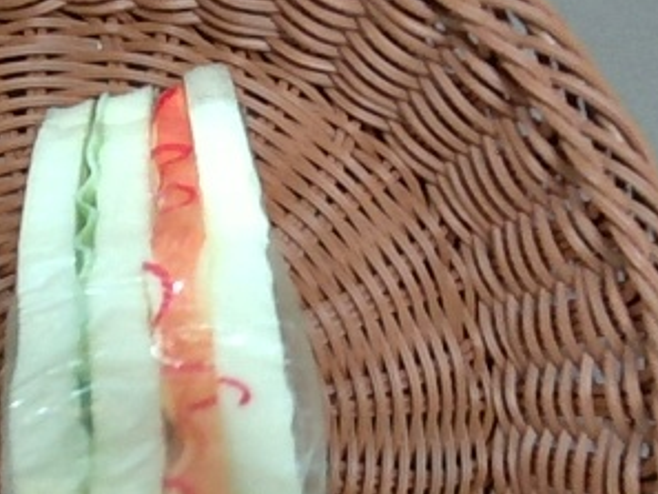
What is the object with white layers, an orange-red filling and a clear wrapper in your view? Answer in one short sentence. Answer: It is a wrapped sandwich.
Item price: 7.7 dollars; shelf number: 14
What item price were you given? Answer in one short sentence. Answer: The item price I was given is 7.7 dollars.
Quick one: depth of the surface at <173, 173>? (Unit: meters) Reply in plain English. Answer: The camera is 0.166 m from the surface at <173, 173>.
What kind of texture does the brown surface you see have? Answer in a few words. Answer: A woven, wicker-like texture
Give the depth of the sandwich at <165, 397> relative to the camera. (Unit: meters) Reply in plain English. Answer: Its depth is about 0.136 m.
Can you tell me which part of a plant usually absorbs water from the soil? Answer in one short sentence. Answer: The roots usually absorb water from the soil.
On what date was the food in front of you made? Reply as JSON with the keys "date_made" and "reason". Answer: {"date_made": null, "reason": "I can't tell from the photo when the food was made."}
Please compute the straight-line distance between the sandwich at <165, 397> and the surface at <100, 364>. (Unit: meters) Reply in plain English. Answer: Just about 0.013 m.
